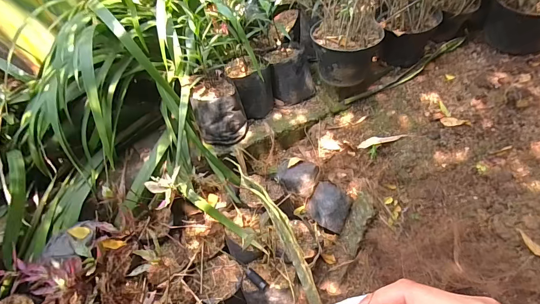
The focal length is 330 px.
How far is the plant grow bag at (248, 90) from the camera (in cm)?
93.8
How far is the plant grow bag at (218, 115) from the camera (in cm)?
87.3
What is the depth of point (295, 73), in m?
0.92
